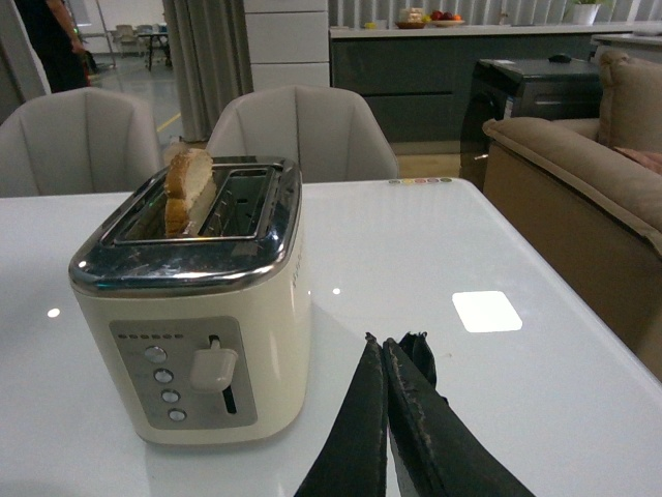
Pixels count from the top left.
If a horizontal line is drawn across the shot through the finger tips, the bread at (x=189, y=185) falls above it.
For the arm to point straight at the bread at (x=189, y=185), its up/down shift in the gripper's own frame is 50 millimeters down.
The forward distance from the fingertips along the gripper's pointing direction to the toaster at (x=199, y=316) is 129 millimeters.
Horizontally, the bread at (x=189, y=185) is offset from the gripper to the left.
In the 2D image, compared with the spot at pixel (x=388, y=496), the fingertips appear higher.
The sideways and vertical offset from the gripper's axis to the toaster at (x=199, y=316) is 93 millimeters to the left and 95 millimeters down.
